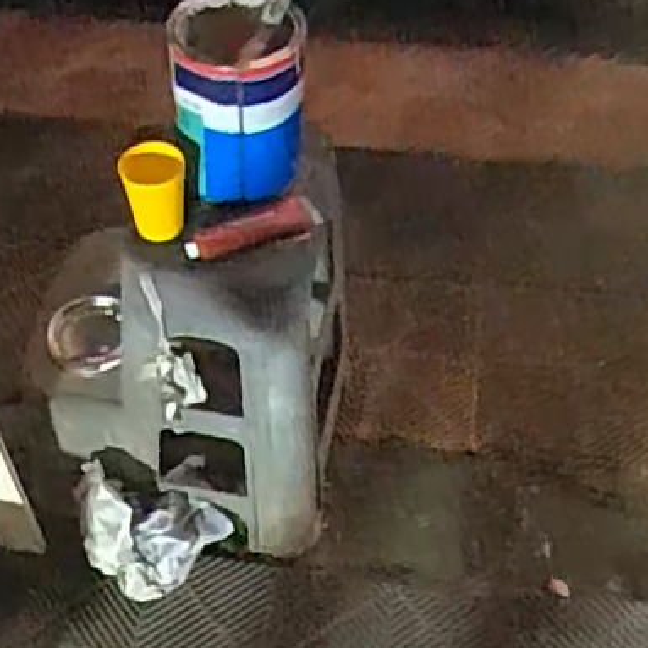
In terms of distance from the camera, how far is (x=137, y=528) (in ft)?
4.967

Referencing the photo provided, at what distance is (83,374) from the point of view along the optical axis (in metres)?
1.545

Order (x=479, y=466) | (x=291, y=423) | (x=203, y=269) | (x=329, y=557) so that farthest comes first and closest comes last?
(x=479, y=466), (x=329, y=557), (x=291, y=423), (x=203, y=269)

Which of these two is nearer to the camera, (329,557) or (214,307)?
(214,307)

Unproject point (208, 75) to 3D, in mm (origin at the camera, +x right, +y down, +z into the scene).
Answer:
(-140, -293, 1238)

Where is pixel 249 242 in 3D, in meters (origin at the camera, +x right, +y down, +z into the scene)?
(-0.095, -0.099, 1.272)

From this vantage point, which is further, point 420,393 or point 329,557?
point 420,393

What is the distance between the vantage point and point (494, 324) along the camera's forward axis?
1.990 metres

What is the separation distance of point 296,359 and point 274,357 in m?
0.030

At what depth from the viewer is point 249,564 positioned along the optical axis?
1.630 metres

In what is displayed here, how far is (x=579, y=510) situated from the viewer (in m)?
1.825

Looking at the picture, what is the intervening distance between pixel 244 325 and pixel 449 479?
717mm

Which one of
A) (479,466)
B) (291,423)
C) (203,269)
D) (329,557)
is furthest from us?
(479,466)

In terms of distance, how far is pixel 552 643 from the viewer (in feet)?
5.224

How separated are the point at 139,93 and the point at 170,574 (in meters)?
0.991

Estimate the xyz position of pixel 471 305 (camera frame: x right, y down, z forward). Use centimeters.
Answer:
(28.1, -3.0, 197.7)

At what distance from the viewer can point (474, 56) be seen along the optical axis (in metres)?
2.642

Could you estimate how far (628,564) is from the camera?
175.9 cm

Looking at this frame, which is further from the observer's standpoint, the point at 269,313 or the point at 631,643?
the point at 631,643

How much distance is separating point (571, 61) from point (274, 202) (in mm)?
1568

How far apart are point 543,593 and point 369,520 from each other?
1.040ft

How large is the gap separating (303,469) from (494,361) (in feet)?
1.999

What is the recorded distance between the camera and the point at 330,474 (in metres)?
1.725
